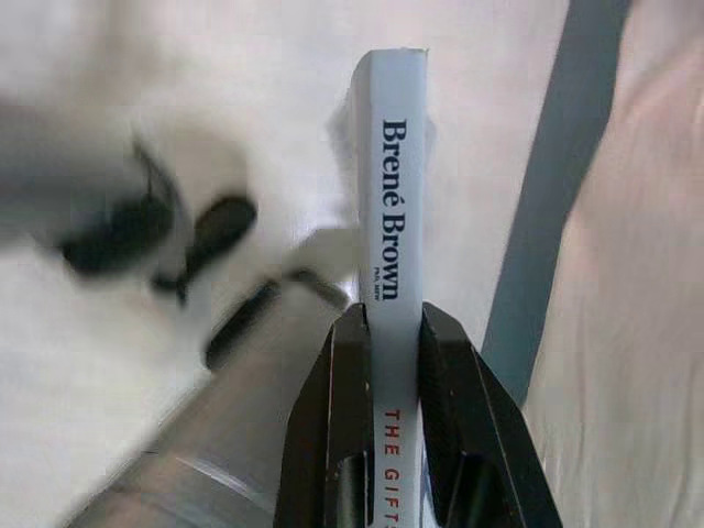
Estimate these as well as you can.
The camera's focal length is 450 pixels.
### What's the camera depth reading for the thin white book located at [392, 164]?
It's 8.8 cm away.

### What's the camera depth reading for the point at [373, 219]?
It's 9.1 cm away.

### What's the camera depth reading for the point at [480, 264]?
It's 66.3 cm away.

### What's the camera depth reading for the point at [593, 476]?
It's 39.9 cm away.

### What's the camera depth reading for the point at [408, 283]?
It's 9.2 cm away.

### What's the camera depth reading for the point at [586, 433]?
It's 42.0 cm away.

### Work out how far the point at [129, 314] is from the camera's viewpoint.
63.3 cm or so.

